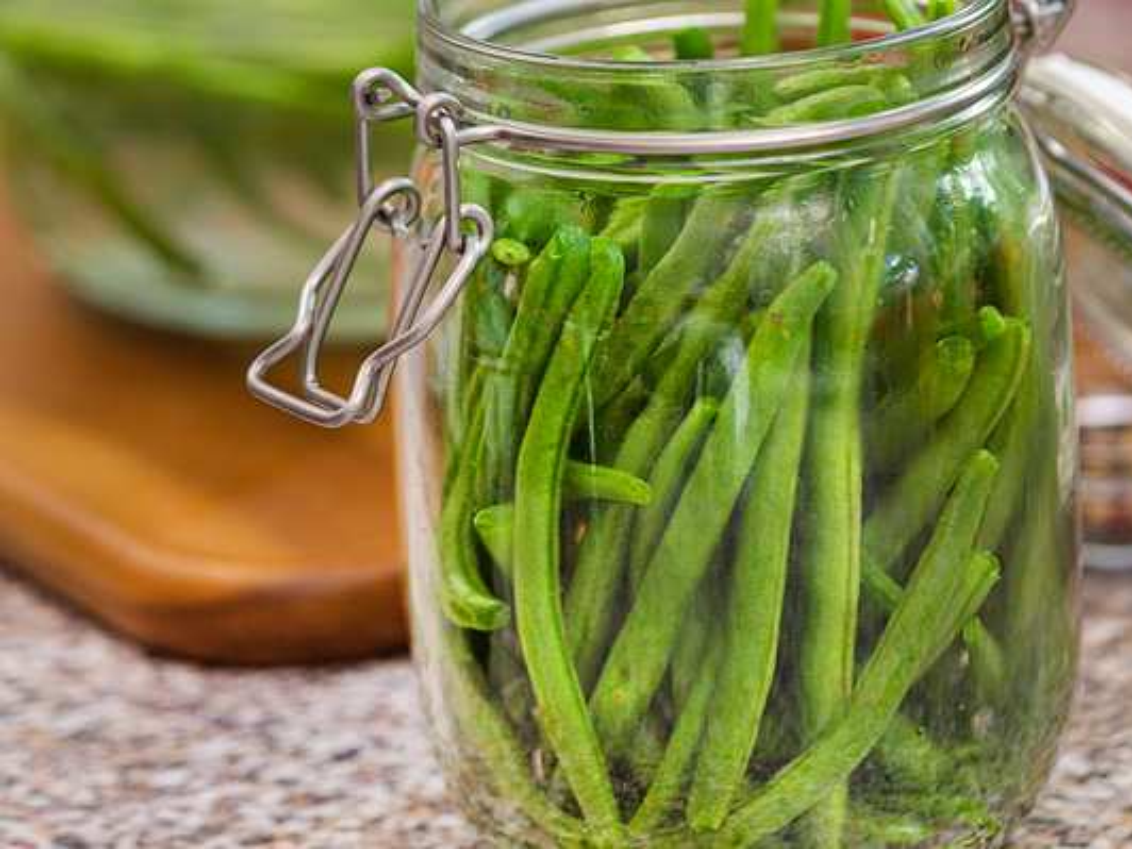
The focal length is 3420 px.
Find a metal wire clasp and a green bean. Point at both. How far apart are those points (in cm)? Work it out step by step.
Metal wire clasp: at (345, 252), depth ≈ 55.9 cm
Green bean: at (547, 545), depth ≈ 57.1 cm
Gap in the image plane ≈ 5.8 cm
Depth gap = 57.1 − 55.9 = 1.2 cm
Straight-line distance = √(gap in the image plane² + depth gap²) = √(5.8² + 1.2²) = 5.9 cm
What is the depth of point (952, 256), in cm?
57.4
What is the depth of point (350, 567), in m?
0.73
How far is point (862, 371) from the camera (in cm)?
56.5
